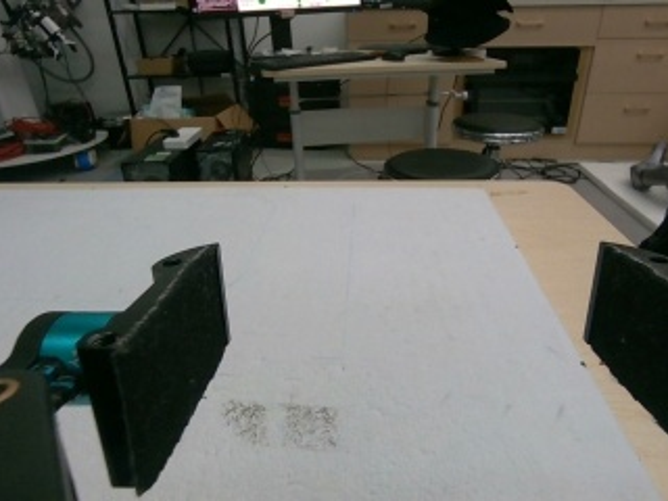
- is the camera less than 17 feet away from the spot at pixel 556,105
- Yes.
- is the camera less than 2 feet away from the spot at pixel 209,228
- Yes.
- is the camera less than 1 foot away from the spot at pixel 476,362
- Yes.
